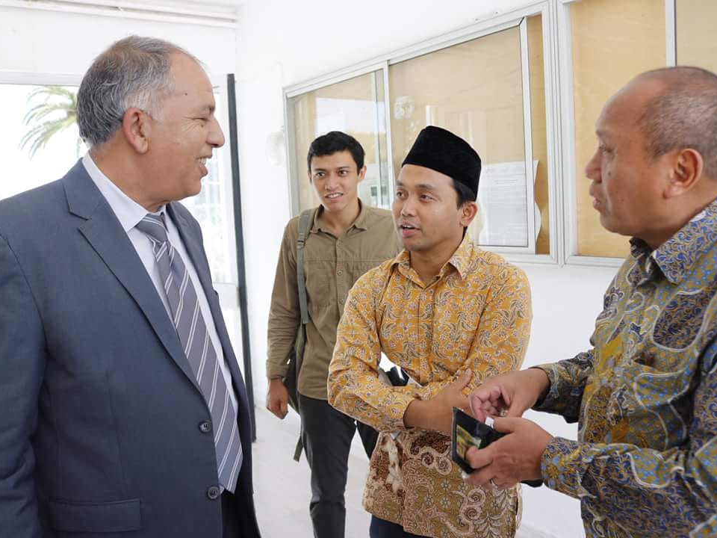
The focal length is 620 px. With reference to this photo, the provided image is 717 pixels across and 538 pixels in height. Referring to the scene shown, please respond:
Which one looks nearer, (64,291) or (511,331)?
(64,291)

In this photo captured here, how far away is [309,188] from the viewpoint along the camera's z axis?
15.1ft

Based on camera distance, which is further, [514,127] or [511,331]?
[514,127]

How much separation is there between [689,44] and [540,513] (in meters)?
2.18

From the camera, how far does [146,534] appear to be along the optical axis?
1.32 metres

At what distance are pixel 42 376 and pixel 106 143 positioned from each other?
0.54 meters

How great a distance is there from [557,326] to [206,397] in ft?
6.24

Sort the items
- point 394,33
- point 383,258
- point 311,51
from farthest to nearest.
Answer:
point 311,51, point 394,33, point 383,258

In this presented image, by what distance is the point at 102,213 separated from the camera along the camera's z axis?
1.34 metres

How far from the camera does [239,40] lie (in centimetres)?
534

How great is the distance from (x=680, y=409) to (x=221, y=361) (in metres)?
1.07

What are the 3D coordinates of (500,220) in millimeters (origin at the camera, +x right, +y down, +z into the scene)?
(699, -241, 3055)

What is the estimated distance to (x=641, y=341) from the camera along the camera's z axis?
1.06 meters

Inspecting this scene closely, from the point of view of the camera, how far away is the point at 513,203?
2968 millimetres

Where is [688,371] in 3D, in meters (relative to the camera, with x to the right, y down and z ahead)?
(0.51, 0.16, 0.95)

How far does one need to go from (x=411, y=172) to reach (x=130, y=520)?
3.66 feet

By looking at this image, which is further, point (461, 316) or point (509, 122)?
point (509, 122)

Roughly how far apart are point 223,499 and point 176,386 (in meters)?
0.42

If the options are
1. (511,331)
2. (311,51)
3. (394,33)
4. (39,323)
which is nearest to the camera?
(39,323)

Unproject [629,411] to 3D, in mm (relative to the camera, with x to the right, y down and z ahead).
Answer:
(461, 242, 1050)

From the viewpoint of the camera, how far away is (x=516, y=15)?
2781 mm

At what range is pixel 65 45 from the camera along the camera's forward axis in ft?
15.1

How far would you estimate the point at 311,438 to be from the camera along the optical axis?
2.64 meters
